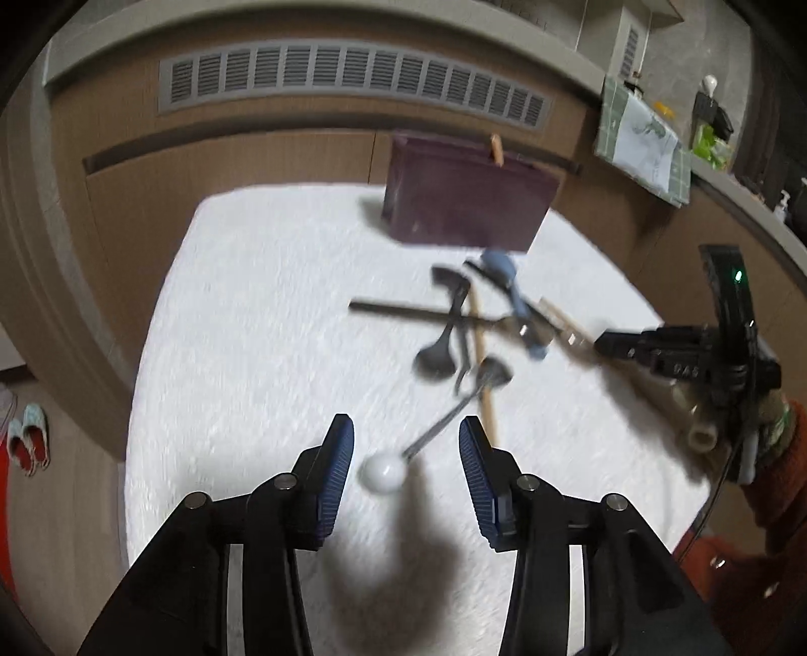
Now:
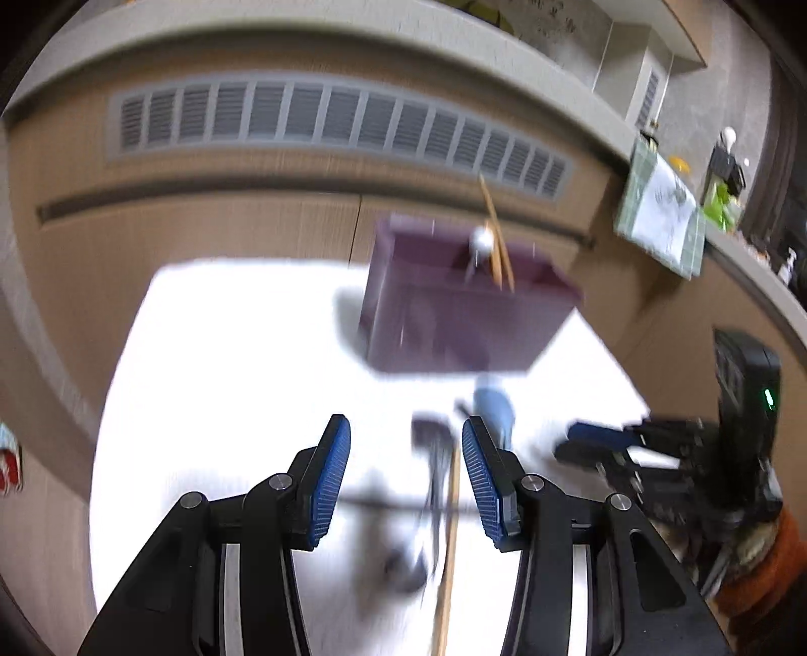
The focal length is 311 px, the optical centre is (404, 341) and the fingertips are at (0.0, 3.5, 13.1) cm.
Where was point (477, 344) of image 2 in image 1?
[479, 225]
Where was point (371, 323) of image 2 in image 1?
[392, 212]
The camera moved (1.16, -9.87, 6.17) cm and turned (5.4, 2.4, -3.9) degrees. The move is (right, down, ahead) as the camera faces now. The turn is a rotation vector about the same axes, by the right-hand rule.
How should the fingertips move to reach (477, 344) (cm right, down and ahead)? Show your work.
In image 1: (479, 225)
Lens distortion: too large to triangulate
Depth by eye ≈ 25.4 cm
Right of the camera = (x − centre x) × depth / focal length = (477 − 404) × 25.4 / 311 = 6.0 cm
Down from the camera = (y − centre y) × depth / focal length = (344 − 341) × 25.4 / 311 = 0.2 cm
From the fingertips = (right, down, depth) − fingertips = (6.0, 0.2, 25.4) − (0.0, 3.5, 13.1) = (6.0, -3.3, 12.3) cm
Between the fingers? no
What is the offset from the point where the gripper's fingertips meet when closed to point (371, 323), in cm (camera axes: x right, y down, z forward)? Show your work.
In image 1: (392, 212)
Lens distortion: too large to triangulate
Depth by eye ≈ 25.3 cm
Right of the camera = (x − centre x) × depth / focal length = (371 − 404) × 25.3 / 311 = -2.7 cm
Down from the camera = (y − centre y) × depth / focal length = (323 − 341) × 25.3 / 311 = -1.5 cm
From the fingertips = (right, down, depth) − fingertips = (-2.7, -1.5, 25.3) − (0.0, 3.5, 13.1) = (-2.7, -5.0, 12.2) cm
Between the fingers? no
